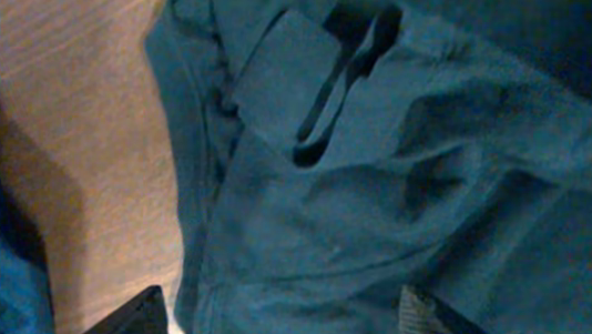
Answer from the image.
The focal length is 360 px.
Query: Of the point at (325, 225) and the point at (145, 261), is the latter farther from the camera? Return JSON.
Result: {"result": true}
